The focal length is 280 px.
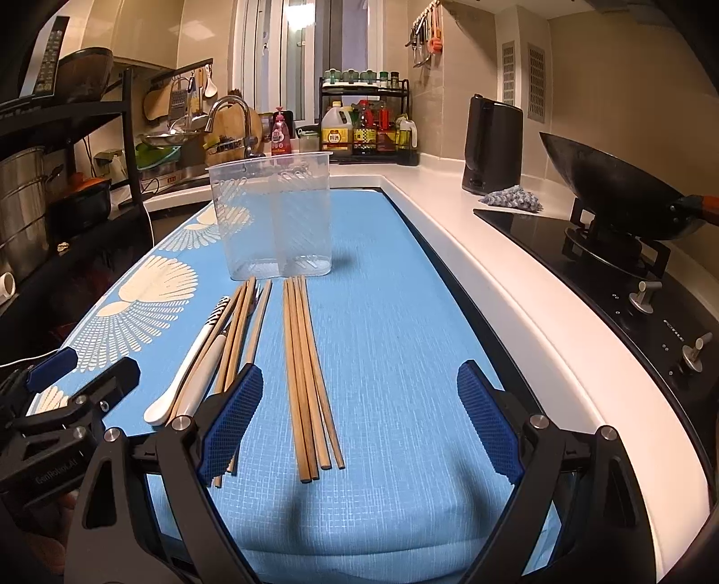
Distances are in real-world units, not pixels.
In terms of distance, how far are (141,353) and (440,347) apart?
0.30 metres

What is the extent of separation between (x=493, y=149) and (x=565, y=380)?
0.57 meters

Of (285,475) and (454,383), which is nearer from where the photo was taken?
(285,475)

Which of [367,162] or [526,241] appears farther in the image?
[367,162]

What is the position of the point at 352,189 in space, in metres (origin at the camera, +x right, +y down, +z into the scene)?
(-0.018, -0.308, 0.772)

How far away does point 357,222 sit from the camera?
52.6 centimetres

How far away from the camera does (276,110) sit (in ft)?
3.74

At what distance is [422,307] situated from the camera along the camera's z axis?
0.971ft

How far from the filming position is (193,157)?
1.09m

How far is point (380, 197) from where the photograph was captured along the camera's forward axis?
713mm

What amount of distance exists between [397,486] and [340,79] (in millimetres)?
1313

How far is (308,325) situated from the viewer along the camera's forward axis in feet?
0.86

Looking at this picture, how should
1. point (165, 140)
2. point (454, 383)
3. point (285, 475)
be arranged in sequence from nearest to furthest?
point (285, 475) → point (454, 383) → point (165, 140)

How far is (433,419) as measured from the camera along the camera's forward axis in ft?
0.59

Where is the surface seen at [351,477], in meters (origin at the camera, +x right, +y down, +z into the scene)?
(-0.005, 0.113, 0.144)

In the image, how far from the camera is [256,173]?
0.916 ft

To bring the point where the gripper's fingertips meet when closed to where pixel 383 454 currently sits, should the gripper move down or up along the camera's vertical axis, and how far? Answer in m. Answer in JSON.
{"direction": "down", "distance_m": 0.068}

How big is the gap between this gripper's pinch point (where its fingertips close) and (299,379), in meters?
0.09

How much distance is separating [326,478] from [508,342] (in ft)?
0.58

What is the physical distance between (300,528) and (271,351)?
154 millimetres

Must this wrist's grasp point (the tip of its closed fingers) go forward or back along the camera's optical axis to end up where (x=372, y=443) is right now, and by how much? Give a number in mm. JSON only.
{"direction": "forward", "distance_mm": 37}

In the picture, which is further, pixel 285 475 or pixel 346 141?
pixel 346 141

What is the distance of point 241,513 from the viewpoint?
0.376 feet

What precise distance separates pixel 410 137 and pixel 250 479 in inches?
44.77

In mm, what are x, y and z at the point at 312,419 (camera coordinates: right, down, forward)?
(-32, 87, 177)

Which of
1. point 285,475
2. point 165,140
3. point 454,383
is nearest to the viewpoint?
point 285,475

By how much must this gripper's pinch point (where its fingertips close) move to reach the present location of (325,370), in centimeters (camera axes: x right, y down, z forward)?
(-2.9, 2.7, 9.2)
